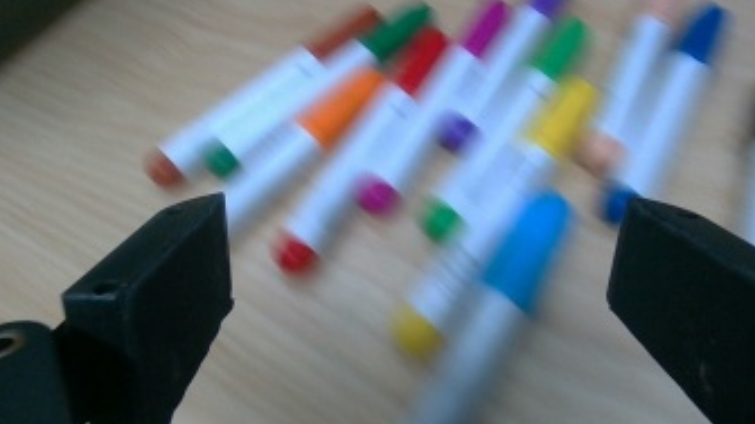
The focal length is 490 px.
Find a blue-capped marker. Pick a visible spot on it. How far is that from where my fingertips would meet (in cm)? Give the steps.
Where the fingertips would meet: pixel (409, 228), depth ≈ 11.2 cm
Blue-capped marker: pixel (638, 177), depth ≈ 17.6 cm
Ahead = object depth − fingertip depth = 17.6 − 11.2 = 6.4 cm
Right of the fingertips ≈ 8.8 cm
Down from the fingertips ≈ -1.5 cm
Straight-line distance = √(ahead² + right² + down²) = √(6.4² + 8.8² + (-1.5)²) = 11.0 cm
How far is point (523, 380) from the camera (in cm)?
15.0
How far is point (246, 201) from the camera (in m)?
0.184
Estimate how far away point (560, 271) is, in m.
0.170
